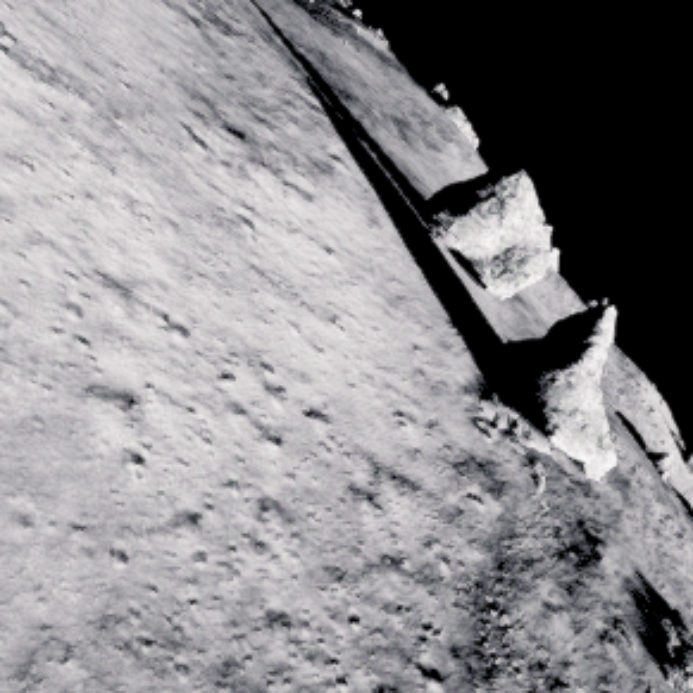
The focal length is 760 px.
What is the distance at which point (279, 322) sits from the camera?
79.7 ft

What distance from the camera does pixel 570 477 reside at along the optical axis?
3771cm

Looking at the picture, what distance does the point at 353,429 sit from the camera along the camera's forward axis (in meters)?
24.9

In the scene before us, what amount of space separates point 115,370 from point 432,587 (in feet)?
39.3

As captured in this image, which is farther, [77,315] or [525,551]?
[525,551]

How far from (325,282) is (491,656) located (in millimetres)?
12788

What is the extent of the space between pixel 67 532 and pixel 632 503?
36.1 m

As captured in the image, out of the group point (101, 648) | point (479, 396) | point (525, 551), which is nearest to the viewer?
point (101, 648)

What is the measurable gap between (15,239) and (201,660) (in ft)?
29.2

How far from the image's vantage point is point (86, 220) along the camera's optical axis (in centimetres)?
1771

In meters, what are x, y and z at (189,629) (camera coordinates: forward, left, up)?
(14.94, 3.05, -5.12)

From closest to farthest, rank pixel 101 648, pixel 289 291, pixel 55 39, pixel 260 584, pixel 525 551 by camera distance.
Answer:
pixel 101 648 < pixel 260 584 < pixel 55 39 < pixel 289 291 < pixel 525 551

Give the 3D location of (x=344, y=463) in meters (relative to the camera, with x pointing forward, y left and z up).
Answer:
(23.42, 0.27, -3.19)

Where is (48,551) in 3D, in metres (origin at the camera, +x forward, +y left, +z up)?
(12.65, 4.97, -3.30)

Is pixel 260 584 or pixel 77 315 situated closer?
pixel 77 315

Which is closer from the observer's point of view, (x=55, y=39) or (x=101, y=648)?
(x=101, y=648)

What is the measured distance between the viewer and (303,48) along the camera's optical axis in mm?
61123

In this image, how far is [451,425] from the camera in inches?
1223

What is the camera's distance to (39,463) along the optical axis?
13.3 m

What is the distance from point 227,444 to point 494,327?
28.3m

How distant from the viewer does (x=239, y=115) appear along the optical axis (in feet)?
98.5

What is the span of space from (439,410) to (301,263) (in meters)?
7.97

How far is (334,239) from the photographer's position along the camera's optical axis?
31.9 meters
